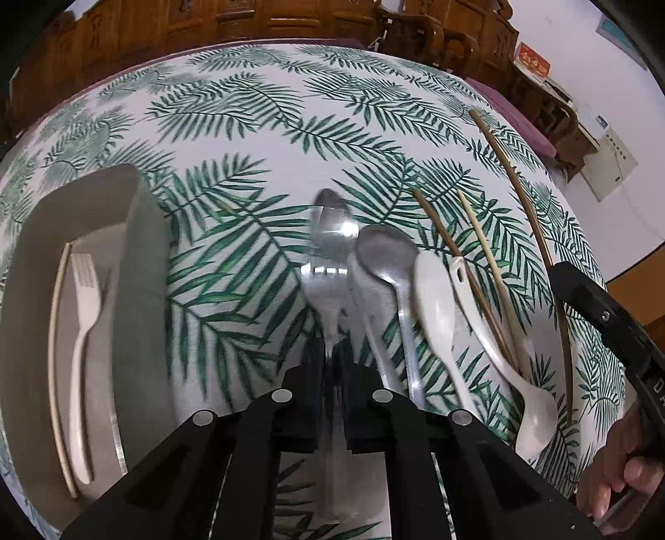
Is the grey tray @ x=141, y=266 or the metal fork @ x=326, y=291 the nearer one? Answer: the grey tray
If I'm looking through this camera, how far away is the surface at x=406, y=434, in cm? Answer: around 6.1 cm
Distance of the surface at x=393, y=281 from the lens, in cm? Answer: around 15.4 cm
